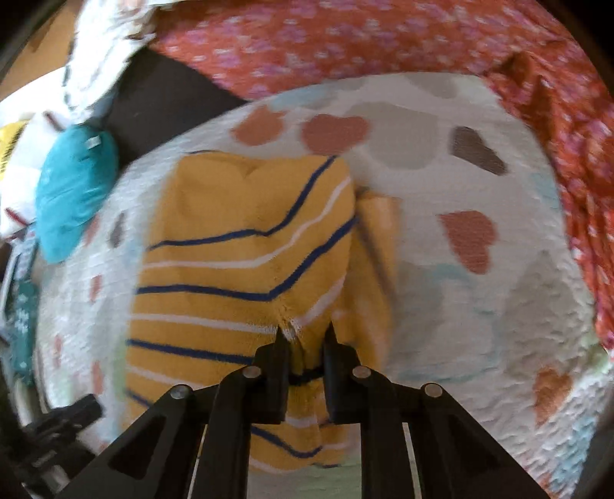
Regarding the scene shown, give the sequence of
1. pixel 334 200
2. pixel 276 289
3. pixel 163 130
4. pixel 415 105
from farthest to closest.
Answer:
pixel 163 130
pixel 415 105
pixel 334 200
pixel 276 289

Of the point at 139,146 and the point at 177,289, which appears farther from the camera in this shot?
the point at 139,146

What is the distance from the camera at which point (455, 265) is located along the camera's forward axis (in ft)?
0.538

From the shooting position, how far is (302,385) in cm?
10.7

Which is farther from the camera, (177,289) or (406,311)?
(406,311)

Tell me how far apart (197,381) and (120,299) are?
0.828 feet

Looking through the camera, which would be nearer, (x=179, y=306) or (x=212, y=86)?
(x=179, y=306)

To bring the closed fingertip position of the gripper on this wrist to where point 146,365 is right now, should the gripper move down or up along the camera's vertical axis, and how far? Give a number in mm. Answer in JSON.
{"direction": "down", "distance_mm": 31}

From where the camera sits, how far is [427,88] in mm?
231

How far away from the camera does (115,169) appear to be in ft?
1.294

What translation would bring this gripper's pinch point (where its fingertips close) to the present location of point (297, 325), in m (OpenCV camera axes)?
(-0.004, -0.008, -0.020)

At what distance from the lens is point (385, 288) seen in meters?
0.156

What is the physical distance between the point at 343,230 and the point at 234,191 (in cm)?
8.9

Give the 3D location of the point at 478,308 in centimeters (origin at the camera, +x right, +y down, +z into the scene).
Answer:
(13.9, 3.5, 14.6)

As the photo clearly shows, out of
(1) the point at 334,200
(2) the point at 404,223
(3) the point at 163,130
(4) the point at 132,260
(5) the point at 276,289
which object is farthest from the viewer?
(3) the point at 163,130

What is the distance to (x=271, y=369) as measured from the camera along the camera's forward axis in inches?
3.17

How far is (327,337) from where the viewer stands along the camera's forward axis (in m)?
0.105

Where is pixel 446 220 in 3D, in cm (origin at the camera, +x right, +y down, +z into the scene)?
(12.6, -3.8, 17.8)

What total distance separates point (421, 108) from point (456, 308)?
0.803ft

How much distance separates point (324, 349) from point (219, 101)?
0.441 metres

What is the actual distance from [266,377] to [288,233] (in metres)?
0.091

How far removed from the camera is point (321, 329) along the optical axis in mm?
111

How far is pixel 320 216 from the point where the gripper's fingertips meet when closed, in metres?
0.069

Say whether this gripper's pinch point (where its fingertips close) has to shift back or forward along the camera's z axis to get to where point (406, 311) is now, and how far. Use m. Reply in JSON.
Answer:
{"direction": "forward", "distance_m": 0.036}

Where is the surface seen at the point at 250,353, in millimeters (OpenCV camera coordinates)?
(-28, 48, 118)

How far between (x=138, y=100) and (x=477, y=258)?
600mm

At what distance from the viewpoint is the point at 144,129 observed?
1.215ft
